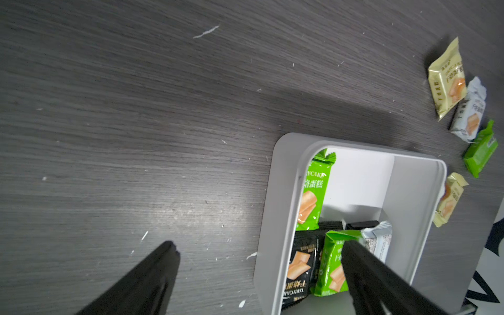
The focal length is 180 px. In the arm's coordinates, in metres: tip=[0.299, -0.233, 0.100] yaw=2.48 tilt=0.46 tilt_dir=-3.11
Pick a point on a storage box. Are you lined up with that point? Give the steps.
Storage box: at (386, 183)
Where the gripper would land: (223, 192)
Offset right in the picture ~ 0.227 m
Offset up in the picture ~ -0.018 m, after correcting for the viewing angle (in raw pixels, the point is above the landing spot)
Picture right, in the arm's axes = (cos(yaw), sin(yaw)) = (cos(2.48), sin(2.48)) = (-0.789, 0.614)
Picture up, in the arm's axes = (-sin(yaw), cos(yaw)) = (-0.614, -0.789)
Move = offset right * picture right + offset up * picture up = 0.227 * (-0.789, 0.614) + (-0.018) * (-0.614, -0.789) = (-0.168, 0.154) m
Target = tip + move = (0.299, -0.233) + (-0.168, 0.154) = (0.131, -0.079) m
Distance to move = sqrt((-0.168)**2 + 0.154**2) = 0.228 m
Lined up (within 0.02 m)? 0.228 >= 0.02, so no
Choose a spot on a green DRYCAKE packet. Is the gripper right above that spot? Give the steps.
Green DRYCAKE packet: at (331, 282)
Where the gripper would land: (223, 192)
Offset right in the picture ~ 0.112 m
Offset up in the picture ~ -0.104 m
Picture right, in the arm's axes = (cos(yaw), sin(yaw)) = (cos(2.48), sin(2.48)) = (-0.789, 0.614)
Picture up, in the arm's axes = (-sin(yaw), cos(yaw)) = (-0.614, -0.789)
Move = offset right * picture right + offset up * picture up = 0.112 * (-0.789, 0.614) + (-0.104) * (-0.614, -0.789) = (-0.025, 0.151) m
Target = tip + move = (0.299, -0.233) + (-0.025, 0.151) = (0.274, -0.082) m
Distance to move = sqrt((-0.025)**2 + 0.151**2) = 0.153 m
Lined up (within 0.02 m)? 0.153 >= 0.02, so no
